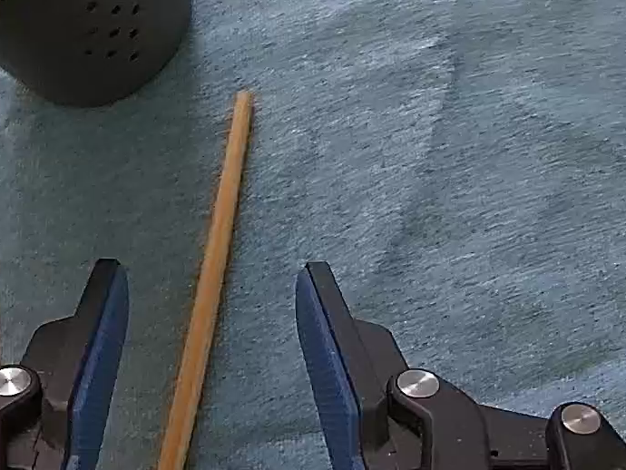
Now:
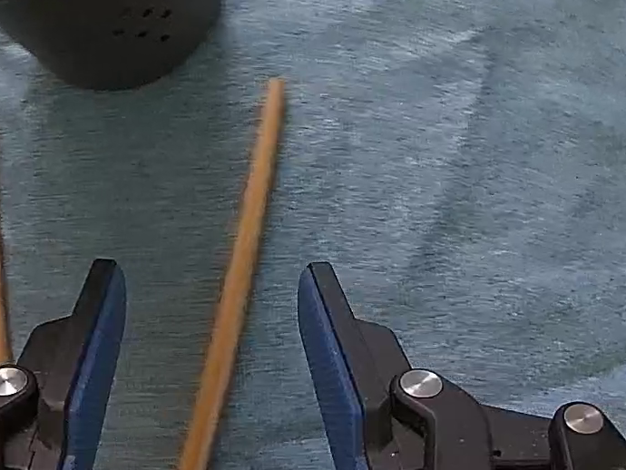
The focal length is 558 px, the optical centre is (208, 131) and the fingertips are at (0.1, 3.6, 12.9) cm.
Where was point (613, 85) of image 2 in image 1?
[583, 85]
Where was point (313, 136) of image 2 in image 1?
[280, 146]
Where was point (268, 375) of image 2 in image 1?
[241, 379]
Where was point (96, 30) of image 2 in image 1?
[68, 50]
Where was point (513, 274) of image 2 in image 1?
[480, 277]
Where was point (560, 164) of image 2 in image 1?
[528, 167]
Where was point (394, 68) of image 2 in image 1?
[359, 77]
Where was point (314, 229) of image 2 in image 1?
[282, 237]
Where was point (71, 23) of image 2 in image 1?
[44, 44]
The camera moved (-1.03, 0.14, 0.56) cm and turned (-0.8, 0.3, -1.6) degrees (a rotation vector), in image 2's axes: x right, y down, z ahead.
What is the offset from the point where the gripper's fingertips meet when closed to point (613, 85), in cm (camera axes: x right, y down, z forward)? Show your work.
In image 1: (583, 85)
Lens distortion: too large to triangulate
Depth by eye: about 14.2 cm
Right of the camera: about 12.8 cm
Down from the camera: about -1.4 cm
Offset = (right, down, depth) - fingertips = (12.8, -1.4, 14.2) - (0.1, 3.6, 12.9) = (12.7, -5.0, 1.3) cm
Between the fingers? no
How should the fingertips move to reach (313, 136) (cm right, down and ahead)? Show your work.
In image 1: (280, 146)
Lens distortion: small
Without the rotation = (280, 146) rotated by (0.8, -0.3, 1.6) degrees = (277, 140)
Disparity in x = 277 - 313 = -36 px
Pixels from centre = 277 - 208 = 69 px
Depth = (focal length * move right - pixels from centre * move ahead) / disparity = (558 * (-1.03) - 69 * 0.56) / (-36) = (-574.74 - 38.64) / (-36) = -613.38 / (-36) = 17.0 cm
Right of the camera = (x - centre x) * depth / focal length = (313 - 208) * 17.0 / 558 = 3.2 cm
Down from the camera = (y - centre y) * depth / focal length = (136 - 131) * 17.0 / 558 = 0.2 cm
Offset = (right, down, depth) - fingertips = (3.2, 0.2, 17.0) - (0.1, 3.6, 12.9) = (3.1, -3.4, 4.1) cm
Between the fingers? no
